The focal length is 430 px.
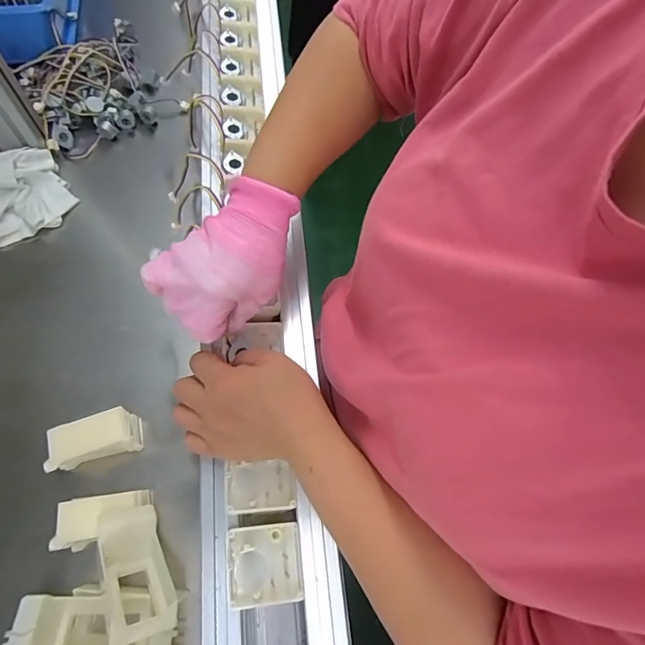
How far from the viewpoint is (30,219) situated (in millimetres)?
554

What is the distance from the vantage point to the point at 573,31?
19.2 cm

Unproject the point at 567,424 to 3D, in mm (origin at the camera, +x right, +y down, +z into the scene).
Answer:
(96, 40, 174)

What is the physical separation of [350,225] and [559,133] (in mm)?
1299

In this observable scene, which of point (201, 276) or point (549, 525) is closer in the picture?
point (549, 525)

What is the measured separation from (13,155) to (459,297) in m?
0.624

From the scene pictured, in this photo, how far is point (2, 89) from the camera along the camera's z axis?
20.43 inches

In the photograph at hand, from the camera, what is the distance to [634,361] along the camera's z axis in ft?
0.533

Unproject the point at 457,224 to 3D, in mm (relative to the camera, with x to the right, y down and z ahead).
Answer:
(70, -52, 227)

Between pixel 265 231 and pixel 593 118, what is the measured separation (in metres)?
0.201

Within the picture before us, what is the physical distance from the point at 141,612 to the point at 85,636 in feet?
0.194

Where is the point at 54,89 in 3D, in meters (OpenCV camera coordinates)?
(-0.411, -0.356, 0.627)

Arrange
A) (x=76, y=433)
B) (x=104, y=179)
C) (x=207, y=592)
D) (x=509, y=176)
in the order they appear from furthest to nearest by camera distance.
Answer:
(x=104, y=179)
(x=76, y=433)
(x=207, y=592)
(x=509, y=176)

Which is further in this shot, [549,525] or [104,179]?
[104,179]

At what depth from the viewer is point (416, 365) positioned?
240 mm

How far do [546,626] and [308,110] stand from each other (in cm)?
35.4

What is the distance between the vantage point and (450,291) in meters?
0.226

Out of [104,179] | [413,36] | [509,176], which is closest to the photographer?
[509,176]

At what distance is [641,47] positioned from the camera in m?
0.175

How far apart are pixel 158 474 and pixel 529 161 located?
44.9 centimetres

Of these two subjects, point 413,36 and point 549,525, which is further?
point 413,36

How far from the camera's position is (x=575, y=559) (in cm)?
17.2

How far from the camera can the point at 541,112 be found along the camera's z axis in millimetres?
203
